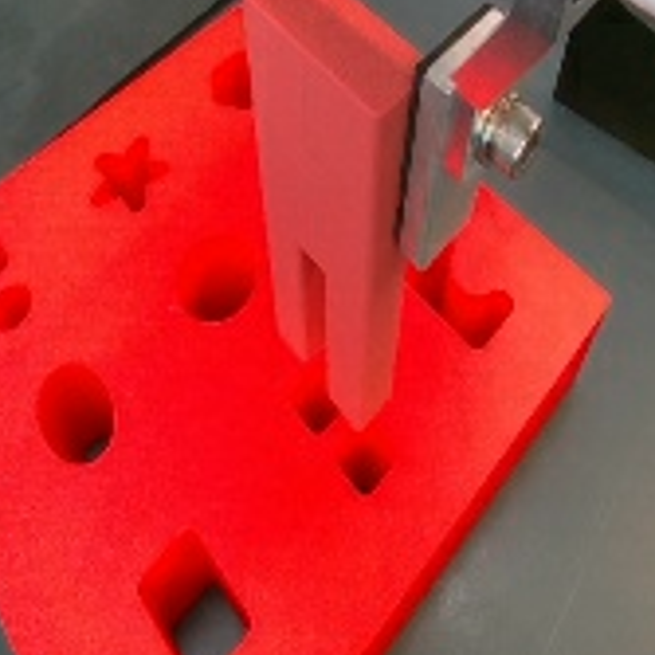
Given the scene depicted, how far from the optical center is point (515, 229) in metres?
0.269

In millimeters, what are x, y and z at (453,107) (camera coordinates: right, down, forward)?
(21, -28, 103)

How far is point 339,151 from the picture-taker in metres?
0.119

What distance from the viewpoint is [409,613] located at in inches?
9.57

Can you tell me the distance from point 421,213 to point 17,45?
321 millimetres

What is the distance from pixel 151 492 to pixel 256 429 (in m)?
0.041

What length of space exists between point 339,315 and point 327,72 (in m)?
0.055

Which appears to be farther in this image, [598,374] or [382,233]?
[598,374]

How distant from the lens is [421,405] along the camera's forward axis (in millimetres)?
235

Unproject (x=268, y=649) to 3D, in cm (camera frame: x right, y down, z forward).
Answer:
(-1.9, 7.7, 20.1)

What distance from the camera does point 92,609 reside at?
0.206 metres

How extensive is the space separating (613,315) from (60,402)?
0.261 metres

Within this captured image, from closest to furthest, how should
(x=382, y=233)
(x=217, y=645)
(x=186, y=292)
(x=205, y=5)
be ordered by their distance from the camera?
1. (x=382, y=233)
2. (x=217, y=645)
3. (x=186, y=292)
4. (x=205, y=5)

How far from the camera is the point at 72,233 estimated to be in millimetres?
274

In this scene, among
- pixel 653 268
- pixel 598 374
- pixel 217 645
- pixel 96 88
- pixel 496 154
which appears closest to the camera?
pixel 496 154

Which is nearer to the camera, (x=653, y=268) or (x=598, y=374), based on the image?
(x=598, y=374)

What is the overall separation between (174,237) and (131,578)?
112mm

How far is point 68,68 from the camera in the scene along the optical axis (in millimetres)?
363

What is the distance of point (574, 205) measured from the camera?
33.9cm

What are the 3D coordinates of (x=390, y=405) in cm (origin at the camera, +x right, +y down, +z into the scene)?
(2.4, 2.2, 23.5)

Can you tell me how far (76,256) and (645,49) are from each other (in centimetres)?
29.7

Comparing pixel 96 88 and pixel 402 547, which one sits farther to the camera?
pixel 96 88

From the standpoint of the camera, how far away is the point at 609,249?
32.6cm
